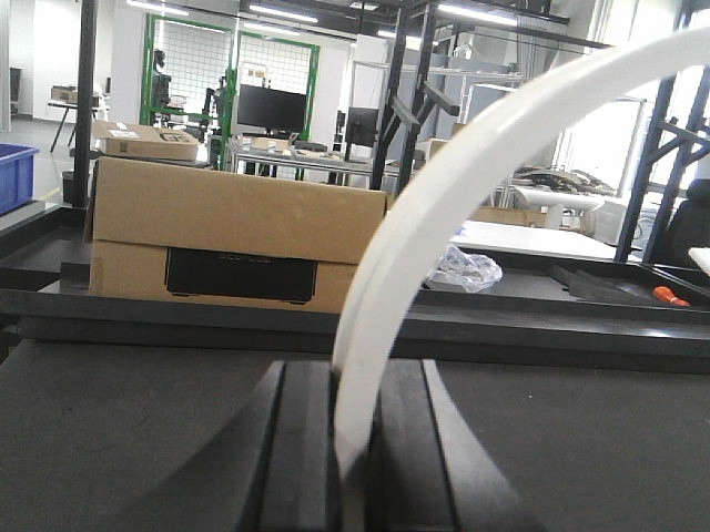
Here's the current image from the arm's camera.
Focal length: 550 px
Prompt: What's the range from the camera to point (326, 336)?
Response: 916 mm

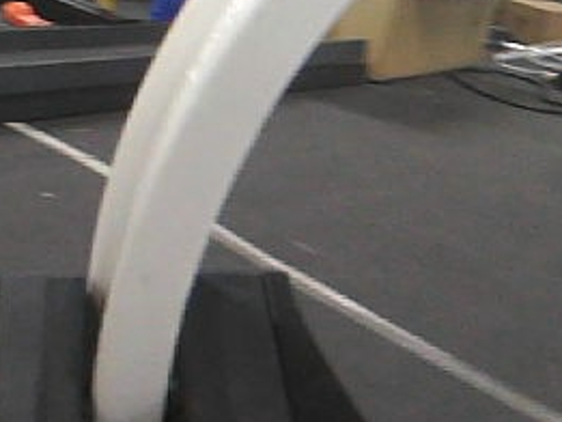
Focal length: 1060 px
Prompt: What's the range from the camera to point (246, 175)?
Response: 1309 mm

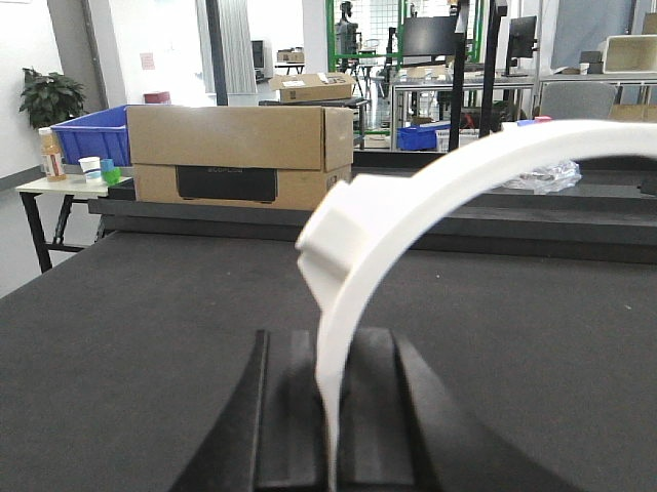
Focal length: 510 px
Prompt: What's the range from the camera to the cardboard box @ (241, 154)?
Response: 1071 mm

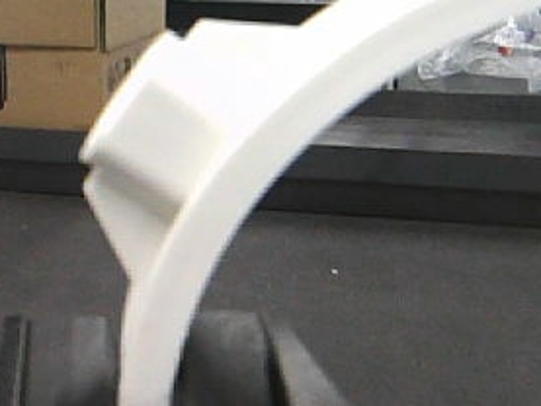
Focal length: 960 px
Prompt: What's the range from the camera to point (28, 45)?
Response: 957 mm

